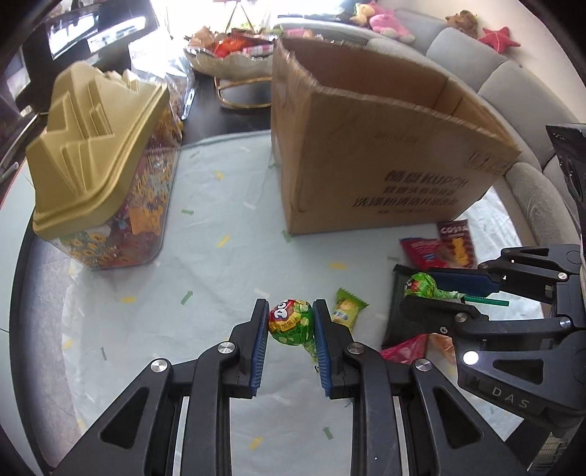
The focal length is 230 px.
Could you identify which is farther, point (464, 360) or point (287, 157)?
point (287, 157)

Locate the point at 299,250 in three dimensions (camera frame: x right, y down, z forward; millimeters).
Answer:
(9, 2, 214)

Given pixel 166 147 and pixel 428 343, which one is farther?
pixel 166 147

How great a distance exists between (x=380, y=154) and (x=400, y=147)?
0.048 ft

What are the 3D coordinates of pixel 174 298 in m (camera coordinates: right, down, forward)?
(-0.105, 0.045, 0.183)

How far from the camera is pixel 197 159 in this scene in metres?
0.262

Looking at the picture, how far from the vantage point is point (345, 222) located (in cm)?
20.7

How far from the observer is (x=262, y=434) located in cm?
13.8

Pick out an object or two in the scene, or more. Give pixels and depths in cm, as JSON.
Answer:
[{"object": "red-and-green lollipop", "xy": [291, 322], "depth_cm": 10.7}, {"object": "open cardboard box", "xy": [370, 176], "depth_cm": 14.7}]

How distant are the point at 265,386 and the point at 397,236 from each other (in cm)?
20.2

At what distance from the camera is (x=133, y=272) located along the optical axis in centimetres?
18.8

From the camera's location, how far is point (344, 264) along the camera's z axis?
21.1 cm

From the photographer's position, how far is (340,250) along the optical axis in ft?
0.713

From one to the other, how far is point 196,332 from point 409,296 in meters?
0.168

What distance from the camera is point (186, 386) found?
64 millimetres

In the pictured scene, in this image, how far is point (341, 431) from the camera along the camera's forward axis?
0.463 feet

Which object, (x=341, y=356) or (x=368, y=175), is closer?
(x=341, y=356)

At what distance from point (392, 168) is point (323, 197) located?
2.24 inches
